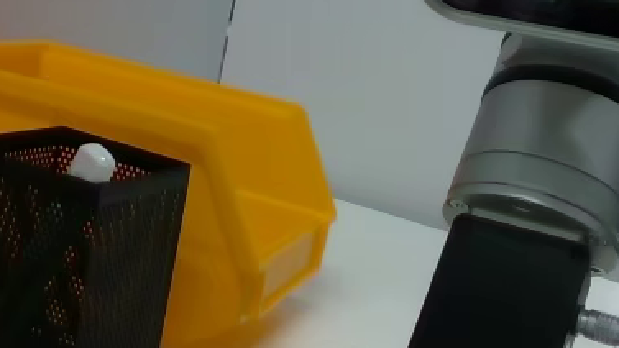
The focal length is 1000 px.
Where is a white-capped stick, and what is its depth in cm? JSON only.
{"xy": [91, 161], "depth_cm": 37.6}
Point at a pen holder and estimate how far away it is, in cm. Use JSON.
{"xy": [50, 278], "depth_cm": 38.8}
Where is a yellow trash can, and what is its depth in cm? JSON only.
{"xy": [197, 155], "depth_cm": 47.7}
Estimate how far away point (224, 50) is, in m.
0.962
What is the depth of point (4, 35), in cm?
65.8
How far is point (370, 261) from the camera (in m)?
0.742
